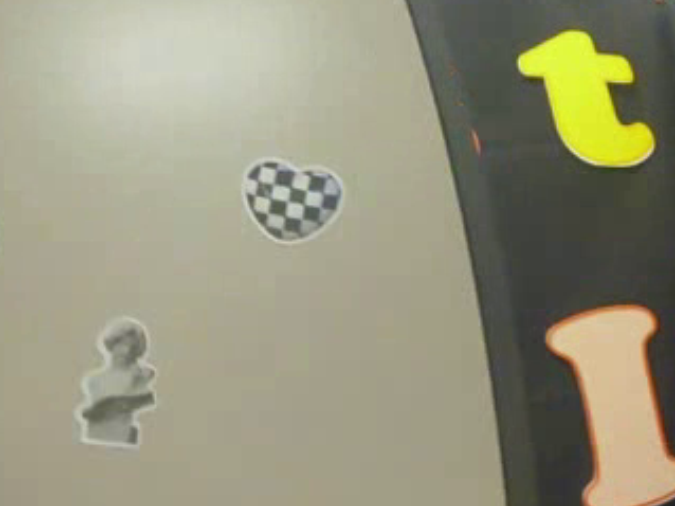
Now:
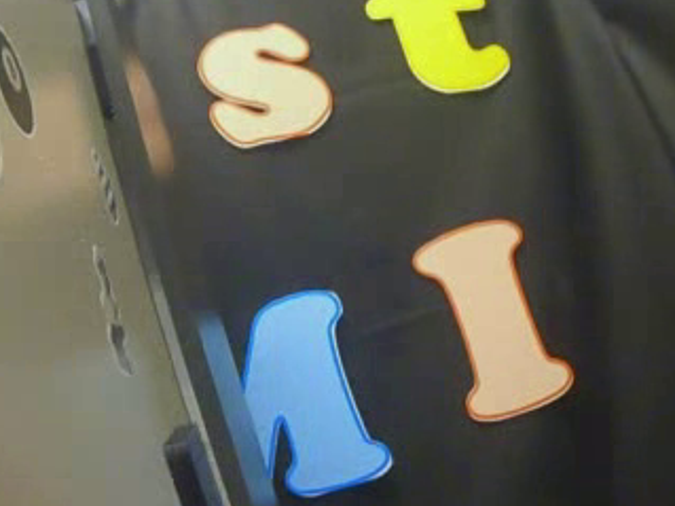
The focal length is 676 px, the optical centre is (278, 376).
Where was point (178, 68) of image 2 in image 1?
hidden
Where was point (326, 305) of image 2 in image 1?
hidden
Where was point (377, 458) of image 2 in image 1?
out of view
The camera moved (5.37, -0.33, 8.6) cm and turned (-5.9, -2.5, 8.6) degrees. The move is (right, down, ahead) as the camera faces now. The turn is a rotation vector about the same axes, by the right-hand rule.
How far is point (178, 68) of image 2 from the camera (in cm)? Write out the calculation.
Same point in image 1: hidden, so can't triangulate
Estimated depth ≈ 90.7 cm
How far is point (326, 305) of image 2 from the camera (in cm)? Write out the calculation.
Same point in image 1: hidden, so can't triangulate
Estimated depth ≈ 90.9 cm
